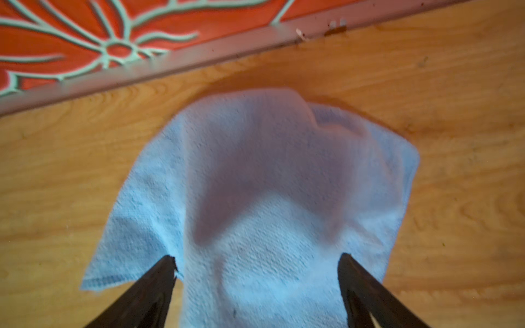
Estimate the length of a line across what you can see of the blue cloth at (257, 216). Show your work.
True size ≈ 20.9 cm
Edge pixels: (132, 168), (387, 267)
Size in pixels = √((387 - 132)² + (267 - 168)²) = 274 px
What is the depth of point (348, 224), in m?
0.12
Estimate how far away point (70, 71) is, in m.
0.20
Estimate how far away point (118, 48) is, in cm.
18.2
